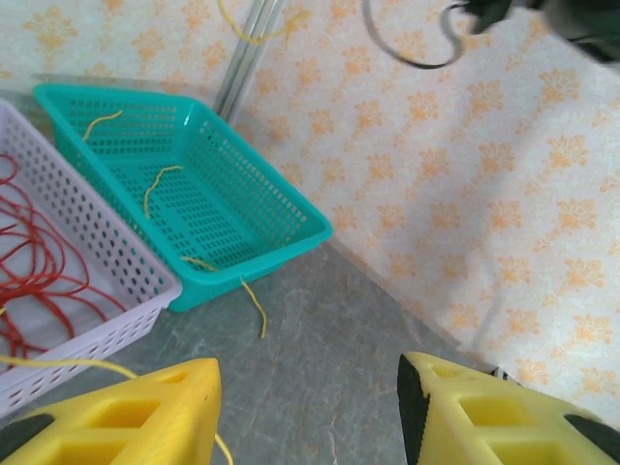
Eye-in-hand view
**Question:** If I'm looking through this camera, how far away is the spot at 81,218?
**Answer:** It's about 41.5 centimetres away.

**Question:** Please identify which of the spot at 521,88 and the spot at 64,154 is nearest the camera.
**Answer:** The spot at 64,154 is closest.

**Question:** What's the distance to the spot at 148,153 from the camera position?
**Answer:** 62.7 centimetres or so.

